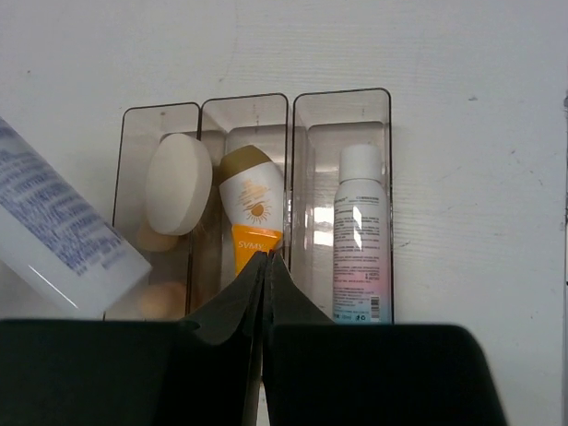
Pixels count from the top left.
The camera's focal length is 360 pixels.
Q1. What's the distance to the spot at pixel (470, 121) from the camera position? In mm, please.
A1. 322 millimeters

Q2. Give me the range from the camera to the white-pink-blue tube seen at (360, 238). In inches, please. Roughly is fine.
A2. 11 inches

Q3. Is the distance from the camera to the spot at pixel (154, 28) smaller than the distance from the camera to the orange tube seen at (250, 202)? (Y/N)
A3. N

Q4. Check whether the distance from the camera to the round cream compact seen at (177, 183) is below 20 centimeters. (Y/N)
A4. N

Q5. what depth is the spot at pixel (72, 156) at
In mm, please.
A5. 414 millimeters

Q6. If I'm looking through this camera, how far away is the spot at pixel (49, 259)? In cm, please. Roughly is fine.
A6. 15 centimeters

